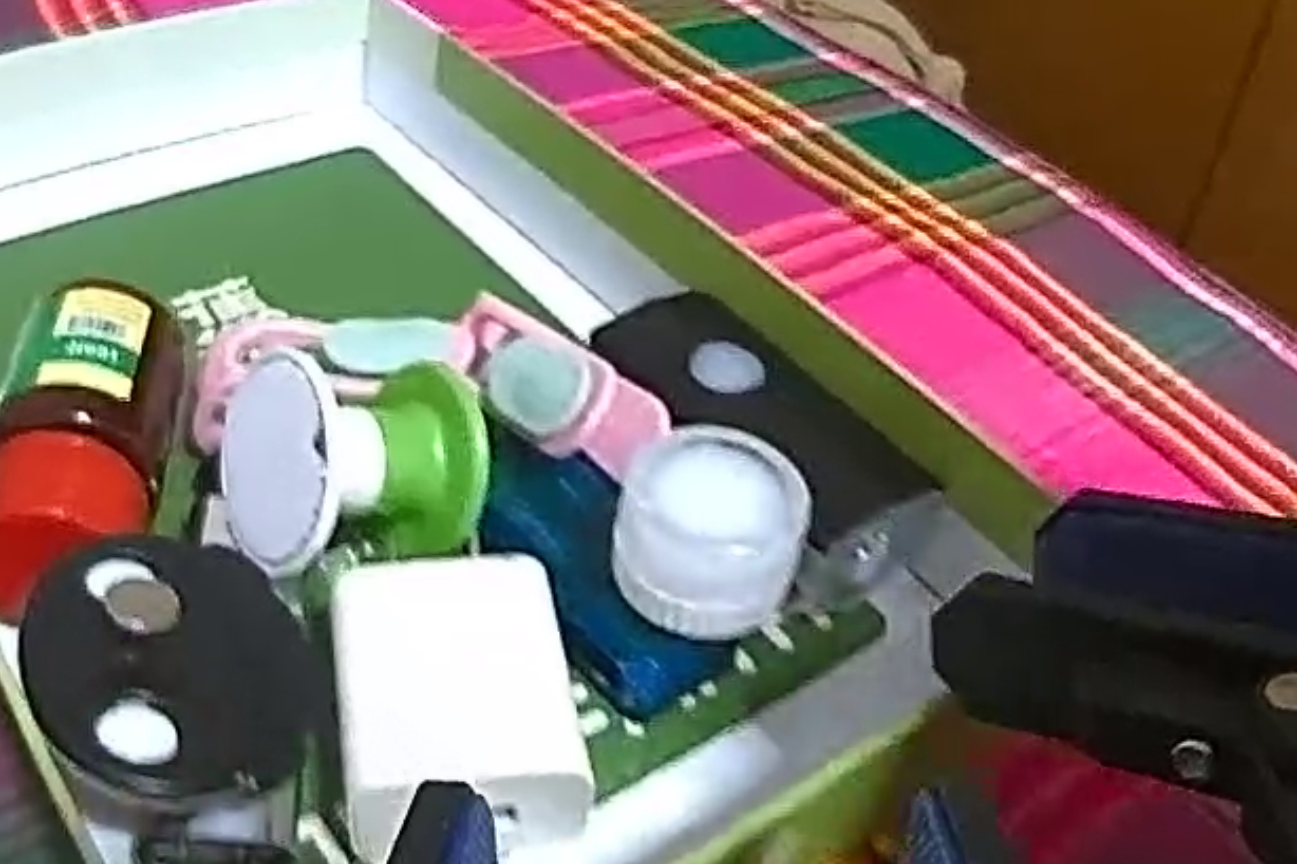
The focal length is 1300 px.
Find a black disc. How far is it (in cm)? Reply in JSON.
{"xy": [159, 662], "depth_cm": 16.0}
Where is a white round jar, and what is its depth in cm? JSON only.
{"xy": [712, 535], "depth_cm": 18.1}
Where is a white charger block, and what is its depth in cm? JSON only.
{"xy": [459, 683], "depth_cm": 17.3}
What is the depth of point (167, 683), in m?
0.158
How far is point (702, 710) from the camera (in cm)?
19.9
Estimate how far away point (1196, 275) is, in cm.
33.3
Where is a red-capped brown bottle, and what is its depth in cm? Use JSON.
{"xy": [85, 419], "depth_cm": 18.3}
